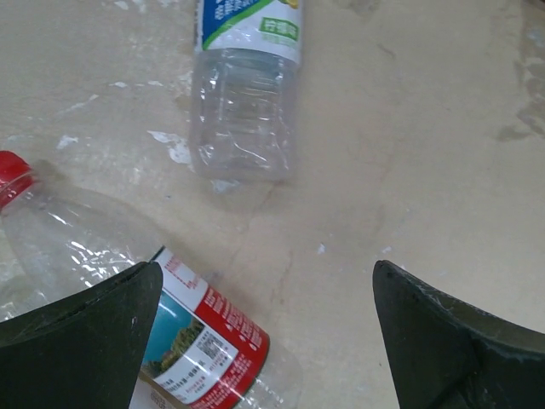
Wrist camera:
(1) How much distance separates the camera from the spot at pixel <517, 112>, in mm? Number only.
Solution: 310
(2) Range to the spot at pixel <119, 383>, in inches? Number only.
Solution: 4.3
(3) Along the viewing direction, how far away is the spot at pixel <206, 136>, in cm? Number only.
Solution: 20.4
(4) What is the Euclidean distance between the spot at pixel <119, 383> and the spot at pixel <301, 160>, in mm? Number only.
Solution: 198
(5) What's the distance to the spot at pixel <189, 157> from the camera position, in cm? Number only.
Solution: 26.0
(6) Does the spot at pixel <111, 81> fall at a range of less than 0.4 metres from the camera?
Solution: Yes
